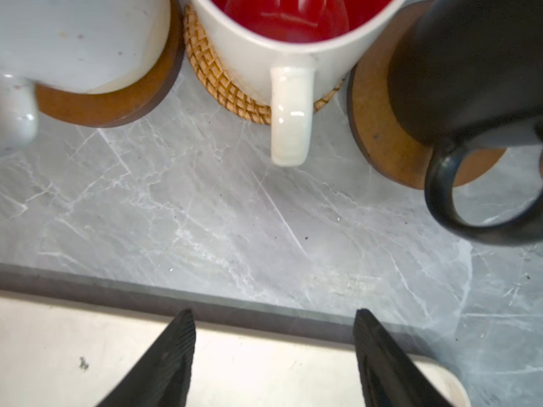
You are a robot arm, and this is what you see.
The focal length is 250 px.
How far is it, along the gripper's heading, from the fingertips to the coaster seen at 207,65?
104 mm.
Would the hand remain short of the black mug following a 50 mm forward move along its axis?
No.
You're trying to reach the coaster seen at 207,65. Move left or right?
Left.
